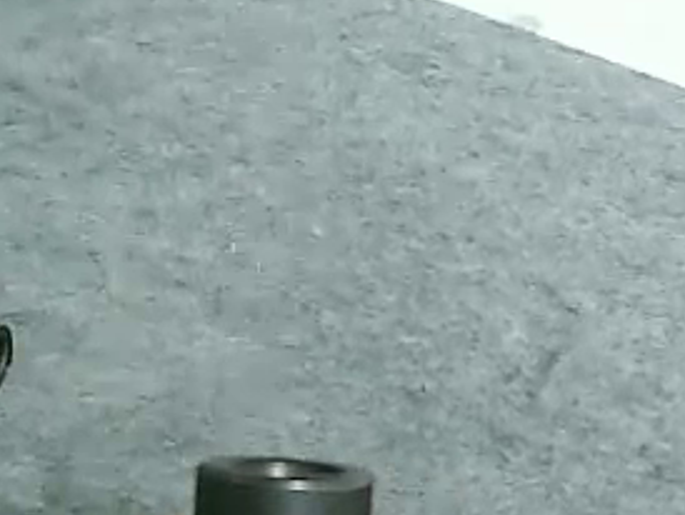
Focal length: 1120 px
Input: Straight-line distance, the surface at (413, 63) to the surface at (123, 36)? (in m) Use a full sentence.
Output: As the crow flies, the surface at (413, 63) to the surface at (123, 36) is 0.105 m.
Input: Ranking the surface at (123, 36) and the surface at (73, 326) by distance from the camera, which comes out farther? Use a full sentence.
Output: Of the pair the surface at (123, 36) and the surface at (73, 326), the one farther out is the surface at (123, 36).
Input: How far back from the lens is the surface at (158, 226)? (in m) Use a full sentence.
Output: The distance from the camera to the surface at (158, 226) is 0.325 m.
